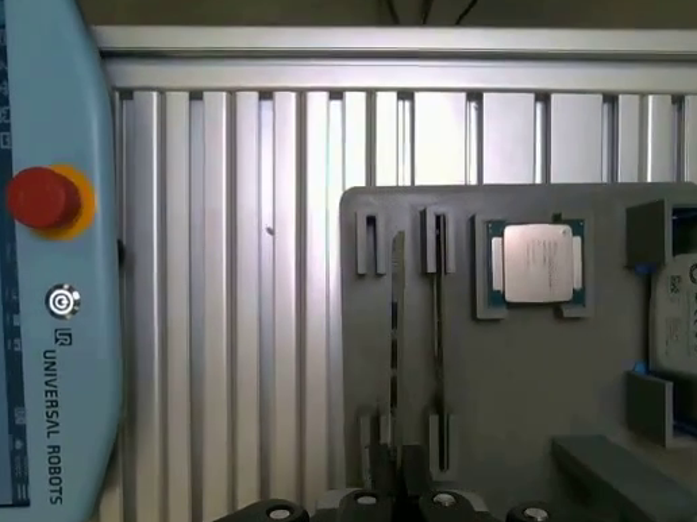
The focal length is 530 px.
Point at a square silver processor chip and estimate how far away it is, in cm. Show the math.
Location: (538, 250)
Endpoints: (538, 224), (538, 302)
Span in pixels = 302 - 224 = 78 px
Actual span ≈ 4.2 cm
Distance from the camera = focal length · actual span / span in pixels = 530 · 4.2 / 78 = 28.5 cm
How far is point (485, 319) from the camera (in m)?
0.29
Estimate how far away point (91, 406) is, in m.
0.27
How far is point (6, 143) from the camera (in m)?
0.27
